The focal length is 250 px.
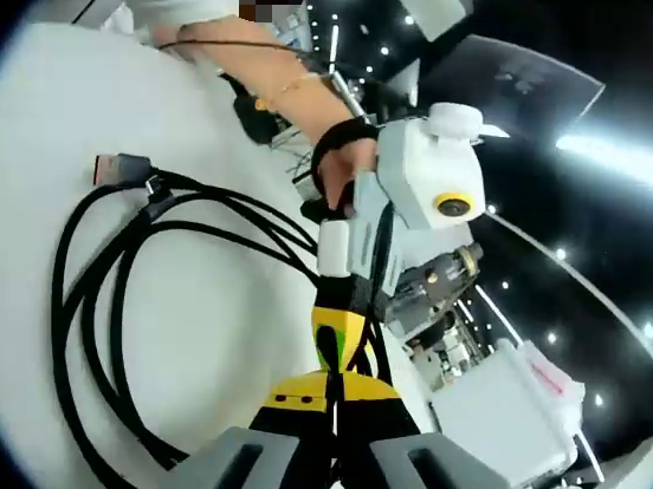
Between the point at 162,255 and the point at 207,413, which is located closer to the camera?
the point at 207,413

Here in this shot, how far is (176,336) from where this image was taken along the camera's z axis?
0.086m

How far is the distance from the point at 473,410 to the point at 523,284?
4186 mm

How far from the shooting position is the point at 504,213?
323.0 cm

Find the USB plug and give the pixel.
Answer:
[120, 168]

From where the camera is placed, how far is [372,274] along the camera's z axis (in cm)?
15.4

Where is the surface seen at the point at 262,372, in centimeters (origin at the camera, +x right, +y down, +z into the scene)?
(-3.7, 7.0, 12.2)

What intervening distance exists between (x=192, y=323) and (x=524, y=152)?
11.346ft

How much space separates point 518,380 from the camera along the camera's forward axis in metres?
0.400

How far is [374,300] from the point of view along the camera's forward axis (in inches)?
6.22

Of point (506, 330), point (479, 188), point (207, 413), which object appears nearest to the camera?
point (207, 413)

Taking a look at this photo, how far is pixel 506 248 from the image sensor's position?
354.9 cm

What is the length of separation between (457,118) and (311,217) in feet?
0.413

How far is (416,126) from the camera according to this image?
14.6 cm

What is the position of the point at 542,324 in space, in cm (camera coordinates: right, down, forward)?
(364.3, 134.4, 289.8)

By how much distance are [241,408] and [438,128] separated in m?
0.190

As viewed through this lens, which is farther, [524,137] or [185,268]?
[524,137]

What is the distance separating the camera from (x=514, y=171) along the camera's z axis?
259.4 cm
